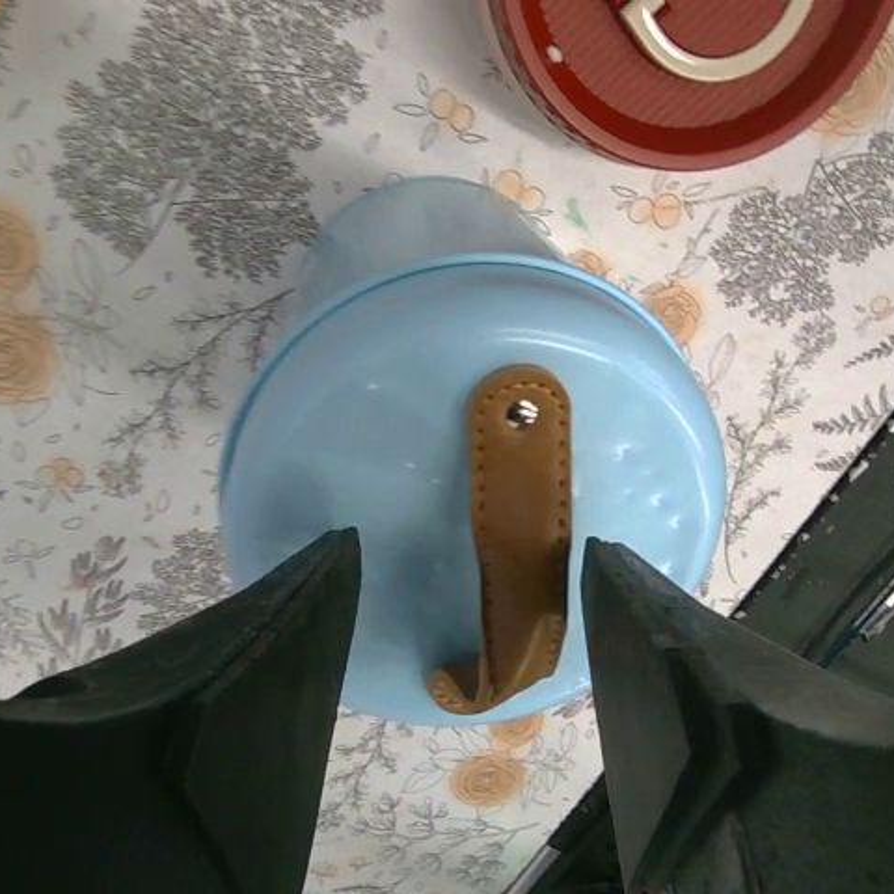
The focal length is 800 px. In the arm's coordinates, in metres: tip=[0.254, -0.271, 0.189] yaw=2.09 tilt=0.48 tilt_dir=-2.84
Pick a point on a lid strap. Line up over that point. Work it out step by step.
Lid strap: pixel (524, 539)
Spot straight below the gripper: (463, 556)
Offset right in the picture ≈ 0.010 m
Offset up in the picture ≈ 0.007 m
Picture right, in the arm's axes = (cos(yaw), sin(yaw)) = (cos(2.09), sin(2.09)) = (-0.496, 0.868)
Picture up, in the arm's axes = (-sin(yaw), cos(yaw)) = (-0.868, -0.496)
Move = offset right × picture right + offset up × picture up = 0.010 × (-0.496, 0.868) + 0.007 × (-0.868, -0.496) = (-0.011, 0.005) m
New position = tip + move = (0.254, -0.271) + (-0.011, 0.005) = (0.243, -0.266) m
Distance to move = √((-0.011)² + 0.005²) = 0.012 m
Lined up before the move (within 0.02 m)? 0.012 < 0.02, so yes
